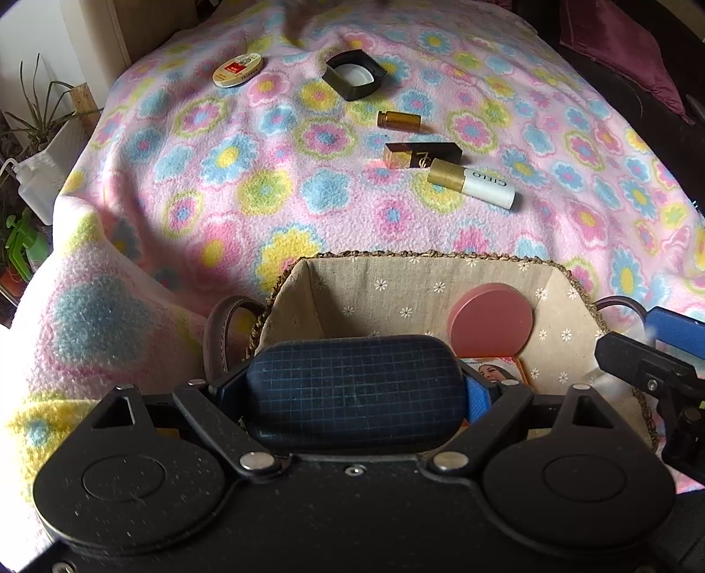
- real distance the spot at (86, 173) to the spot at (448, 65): 508 millimeters
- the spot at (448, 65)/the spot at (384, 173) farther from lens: the spot at (448, 65)
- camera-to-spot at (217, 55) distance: 361 millimeters
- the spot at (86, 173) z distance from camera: 284 millimeters
